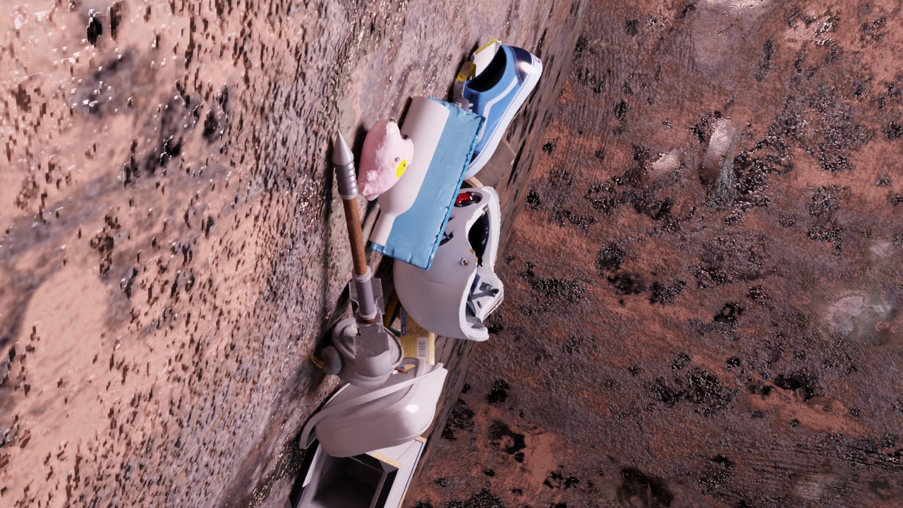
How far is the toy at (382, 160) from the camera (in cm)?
74.6
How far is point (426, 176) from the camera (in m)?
0.875
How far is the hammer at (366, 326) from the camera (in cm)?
75.2
